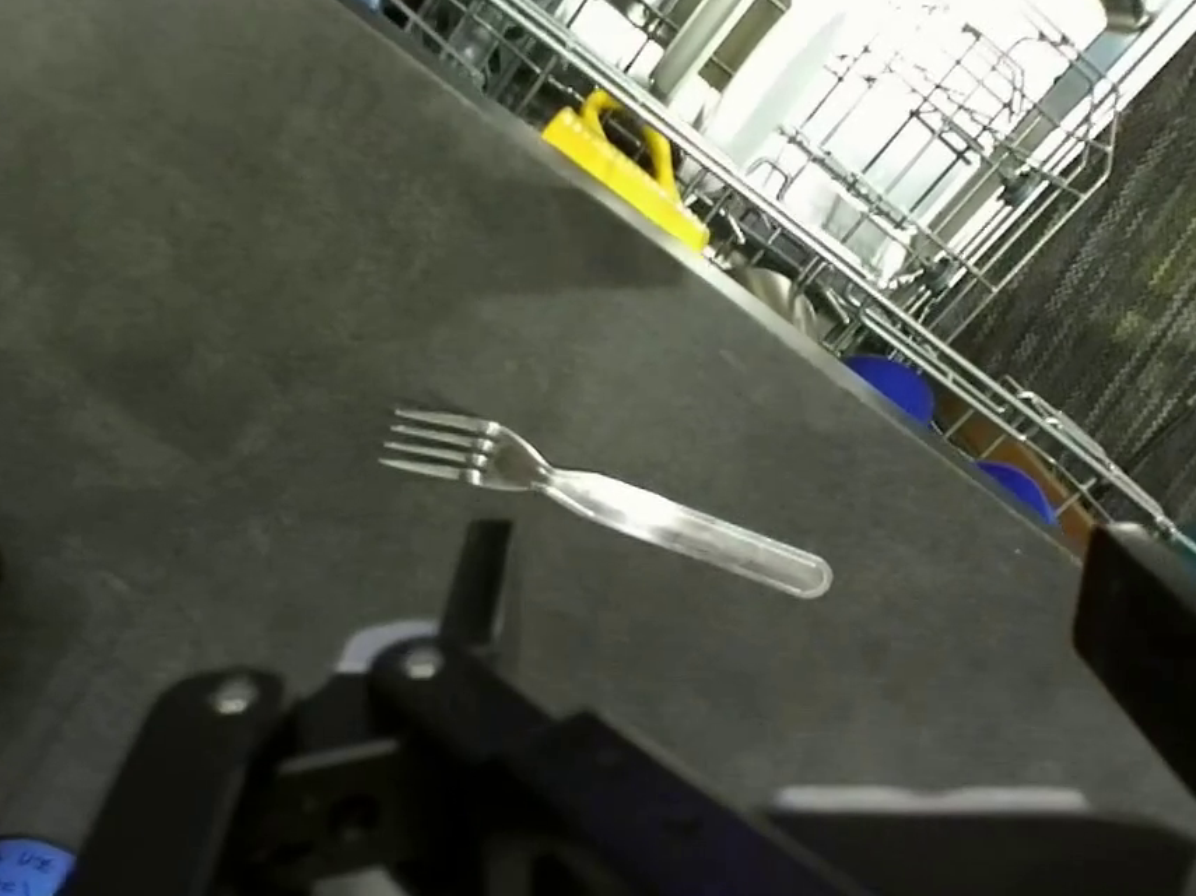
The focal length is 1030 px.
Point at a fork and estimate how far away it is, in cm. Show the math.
Pixel: (683, 530)
Opposite edges: (391, 428), (832, 569)
Apparent size = √((832 - 391)² + (569 - 428)²) = 463 px
Physical size ≈ 16.4 cm
Depth = focal length × physical size / apparent size = 1030 × 16.4 / 463 = 36.5 cm
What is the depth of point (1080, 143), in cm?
90.8
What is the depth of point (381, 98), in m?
0.311
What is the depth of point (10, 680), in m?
0.396
